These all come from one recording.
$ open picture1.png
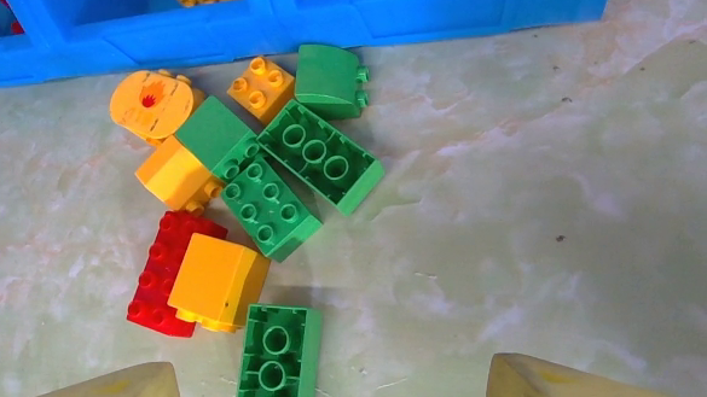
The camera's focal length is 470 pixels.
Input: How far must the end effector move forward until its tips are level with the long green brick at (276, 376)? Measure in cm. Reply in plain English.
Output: Approximately 9.6 cm.
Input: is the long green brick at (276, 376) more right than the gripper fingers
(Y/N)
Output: N.
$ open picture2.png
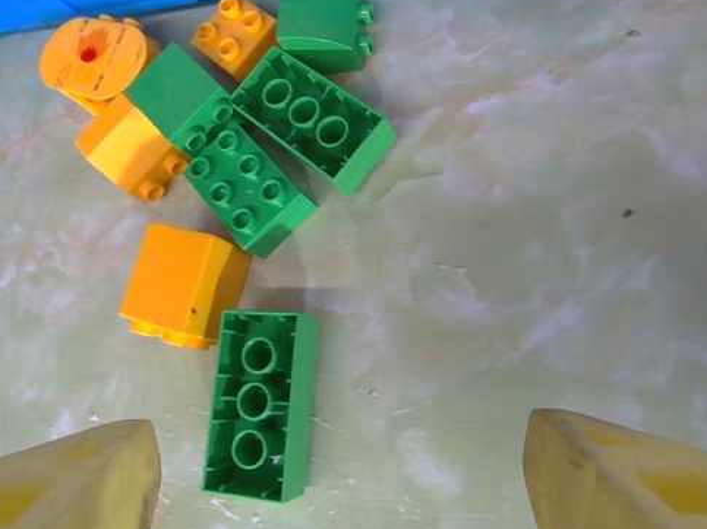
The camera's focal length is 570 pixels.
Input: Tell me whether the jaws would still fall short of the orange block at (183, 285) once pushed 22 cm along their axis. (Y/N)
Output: N.
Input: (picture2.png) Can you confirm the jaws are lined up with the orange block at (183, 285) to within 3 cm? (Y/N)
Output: N.
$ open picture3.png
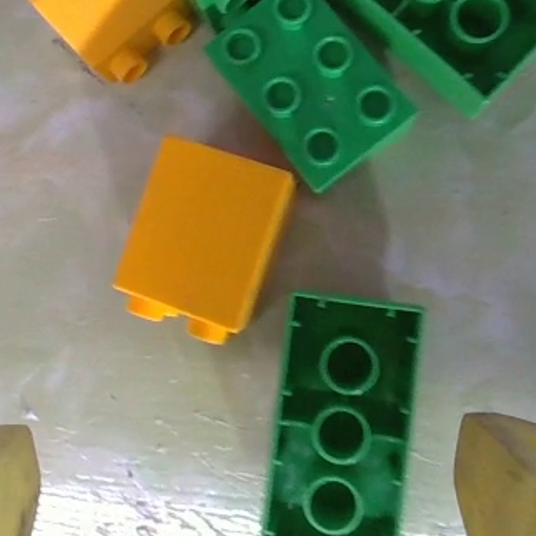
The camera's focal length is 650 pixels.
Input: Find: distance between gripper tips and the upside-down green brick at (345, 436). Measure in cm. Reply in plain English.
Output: Approximately 6.7 cm.
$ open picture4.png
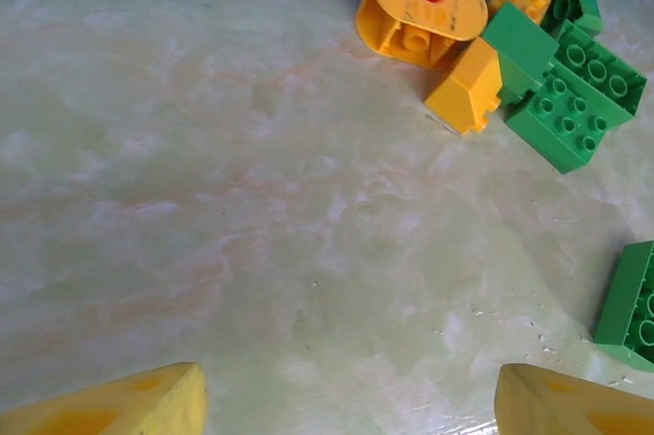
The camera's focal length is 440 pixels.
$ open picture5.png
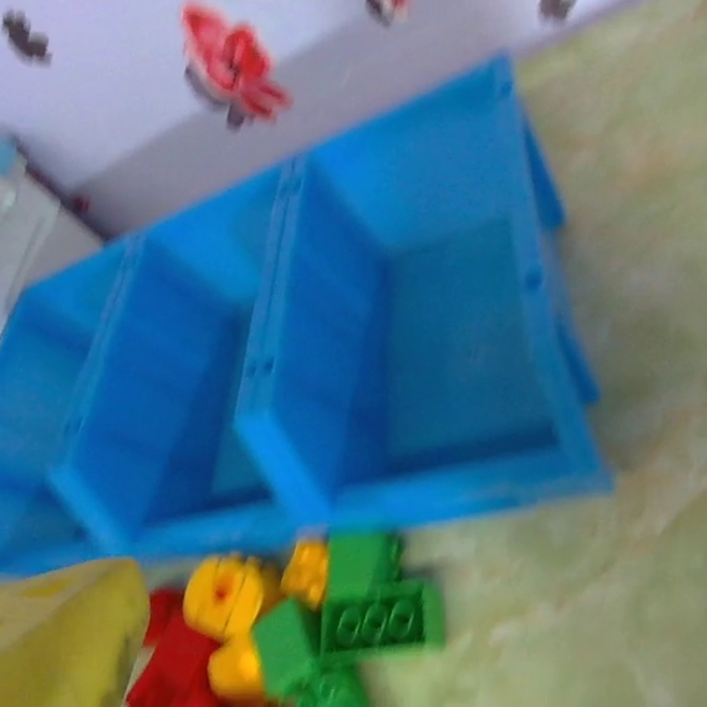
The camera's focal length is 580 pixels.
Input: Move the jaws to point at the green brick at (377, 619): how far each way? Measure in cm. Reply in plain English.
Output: Correction is 2.3 cm to the left and 18.2 cm down.
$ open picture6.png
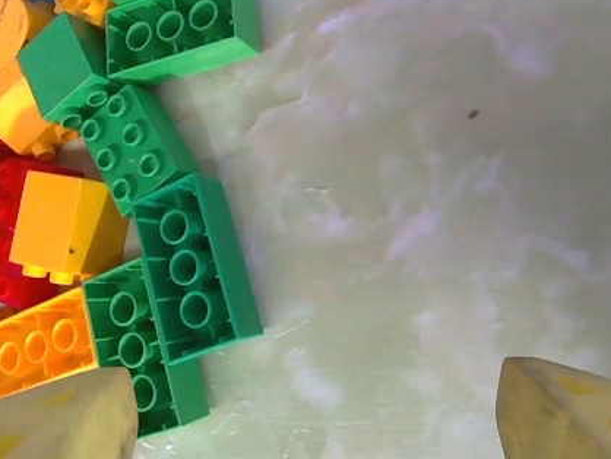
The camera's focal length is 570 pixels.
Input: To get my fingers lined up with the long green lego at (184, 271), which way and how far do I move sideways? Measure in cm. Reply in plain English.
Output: That's 4.7 cm to the left.
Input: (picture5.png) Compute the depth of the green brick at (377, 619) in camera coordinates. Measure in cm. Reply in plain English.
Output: I'd estimate 30.3 cm.
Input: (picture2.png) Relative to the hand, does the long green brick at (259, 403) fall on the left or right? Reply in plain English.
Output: From what I can see, left.
